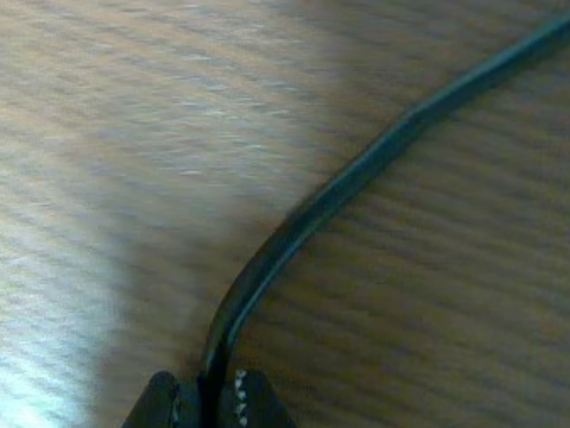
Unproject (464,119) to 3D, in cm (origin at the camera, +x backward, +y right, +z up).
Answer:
(-9.9, 3.0, 1.6)

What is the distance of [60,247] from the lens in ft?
0.322

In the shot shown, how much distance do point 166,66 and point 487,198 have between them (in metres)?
0.061

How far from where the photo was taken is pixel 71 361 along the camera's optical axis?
0.321ft

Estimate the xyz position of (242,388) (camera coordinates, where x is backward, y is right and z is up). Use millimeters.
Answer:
(-86, -7, -27)

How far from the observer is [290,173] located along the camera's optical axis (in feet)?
0.324

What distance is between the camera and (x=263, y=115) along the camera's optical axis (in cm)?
9.9

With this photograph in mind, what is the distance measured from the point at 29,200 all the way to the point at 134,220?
2.1 cm

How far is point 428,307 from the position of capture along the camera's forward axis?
0.323 ft

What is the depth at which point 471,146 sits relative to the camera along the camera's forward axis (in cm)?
9.9

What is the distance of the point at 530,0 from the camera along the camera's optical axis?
3.93 inches

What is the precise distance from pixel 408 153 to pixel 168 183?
0.043 meters

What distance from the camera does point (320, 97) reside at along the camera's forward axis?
99 mm

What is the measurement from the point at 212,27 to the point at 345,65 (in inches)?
0.99

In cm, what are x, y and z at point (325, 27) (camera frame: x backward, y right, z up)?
(-9.9, 0.7, 3.3)

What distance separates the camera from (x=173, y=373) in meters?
0.098

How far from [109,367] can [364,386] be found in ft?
0.150
